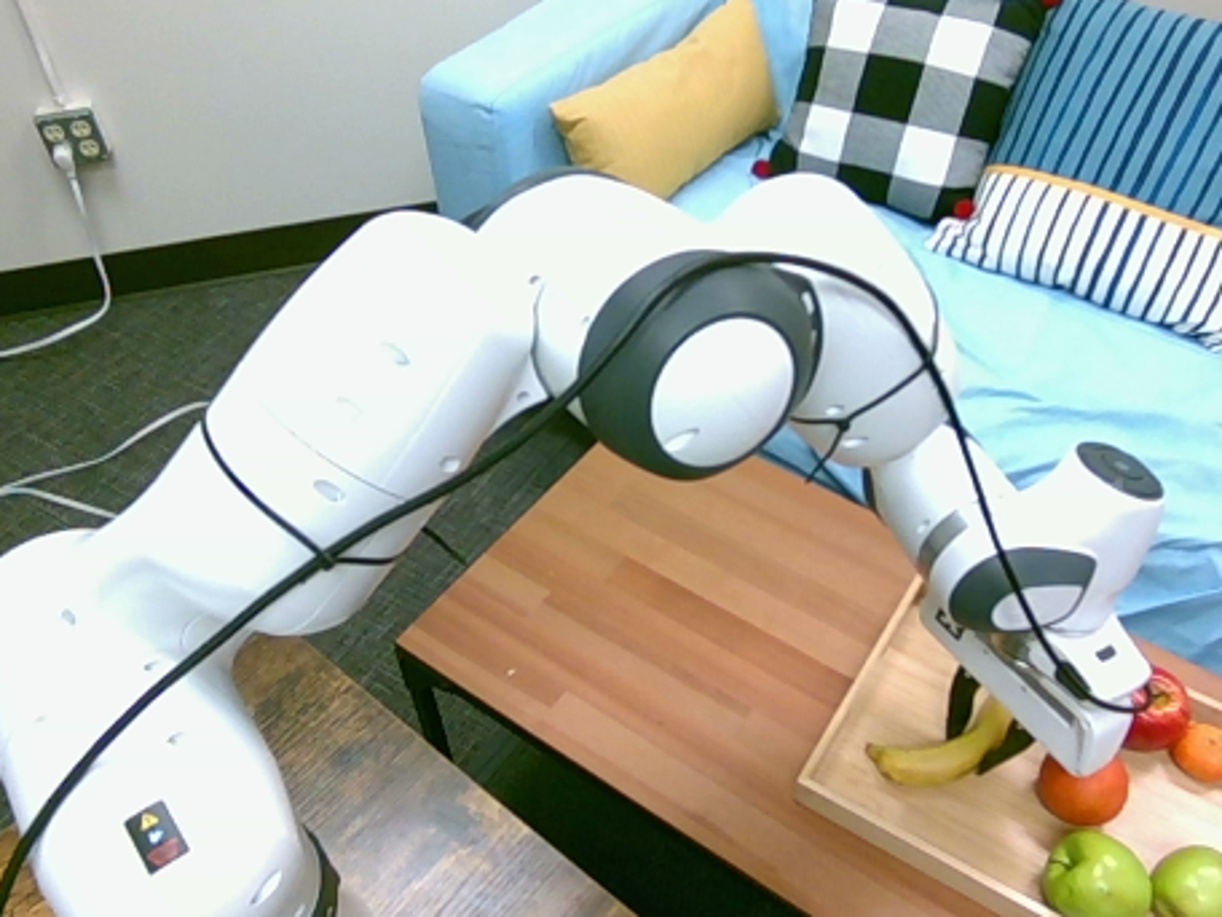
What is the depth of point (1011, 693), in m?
0.90
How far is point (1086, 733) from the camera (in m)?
0.83
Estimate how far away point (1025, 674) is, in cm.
88.6
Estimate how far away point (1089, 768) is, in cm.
84.0
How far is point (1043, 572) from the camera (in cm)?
73.5
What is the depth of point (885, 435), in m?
0.59
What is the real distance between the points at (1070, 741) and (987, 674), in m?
0.09
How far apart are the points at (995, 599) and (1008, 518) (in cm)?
5.8
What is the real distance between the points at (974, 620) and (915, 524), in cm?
8.2
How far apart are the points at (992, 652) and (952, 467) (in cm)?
20.4
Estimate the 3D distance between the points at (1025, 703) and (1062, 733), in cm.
3.9
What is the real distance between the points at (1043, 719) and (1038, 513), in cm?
21.9
